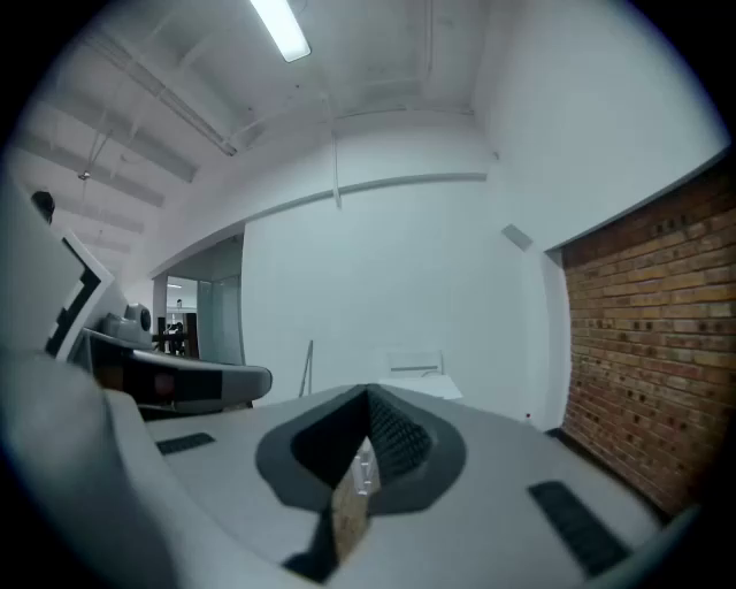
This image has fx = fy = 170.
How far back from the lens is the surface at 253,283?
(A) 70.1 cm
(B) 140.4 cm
B
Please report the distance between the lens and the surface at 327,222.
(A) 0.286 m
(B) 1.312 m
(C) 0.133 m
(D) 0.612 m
B
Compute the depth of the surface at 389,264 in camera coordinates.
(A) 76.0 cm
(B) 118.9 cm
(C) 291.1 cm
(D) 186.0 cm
B
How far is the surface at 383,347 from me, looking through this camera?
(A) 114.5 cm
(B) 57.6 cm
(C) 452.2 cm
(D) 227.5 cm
A
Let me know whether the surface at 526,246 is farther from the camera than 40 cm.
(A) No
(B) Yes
B
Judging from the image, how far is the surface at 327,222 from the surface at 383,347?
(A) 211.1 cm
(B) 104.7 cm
B
